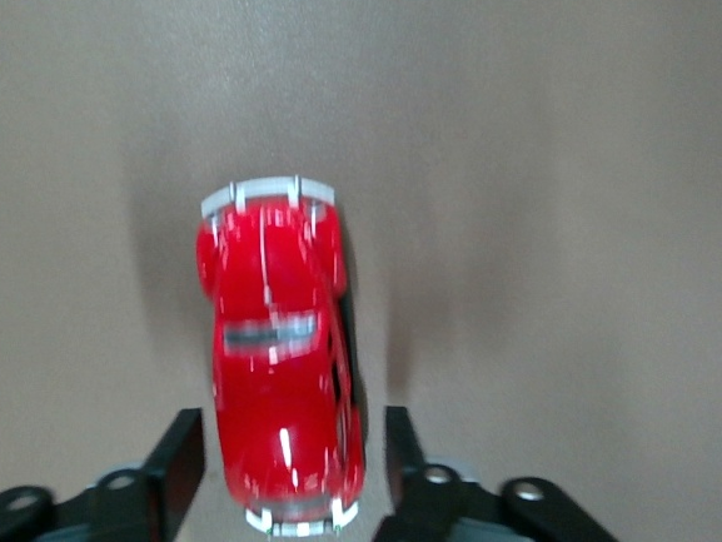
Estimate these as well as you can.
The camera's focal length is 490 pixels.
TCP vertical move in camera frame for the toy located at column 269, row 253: up
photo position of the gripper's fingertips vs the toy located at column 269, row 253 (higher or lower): lower
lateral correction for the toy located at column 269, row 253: 0.6 cm to the left
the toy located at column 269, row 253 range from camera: 14.2 cm
